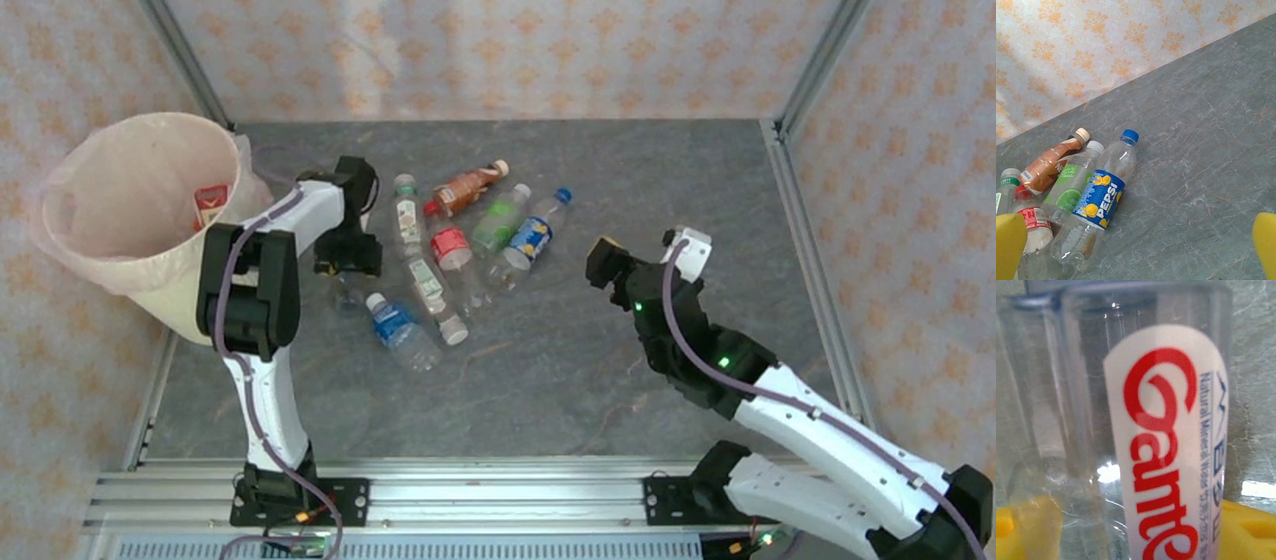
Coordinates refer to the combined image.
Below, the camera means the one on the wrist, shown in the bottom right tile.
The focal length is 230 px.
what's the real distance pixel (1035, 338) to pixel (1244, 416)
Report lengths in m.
Estimated: 0.078 m.

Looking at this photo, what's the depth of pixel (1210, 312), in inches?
About 2.8 in from the camera.

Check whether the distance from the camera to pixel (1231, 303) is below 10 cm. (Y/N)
Y

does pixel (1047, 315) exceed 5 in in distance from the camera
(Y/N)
N

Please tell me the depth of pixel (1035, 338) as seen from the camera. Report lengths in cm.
I'd estimate 7.7 cm.

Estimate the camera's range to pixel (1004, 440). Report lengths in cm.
Roughly 9.8 cm.

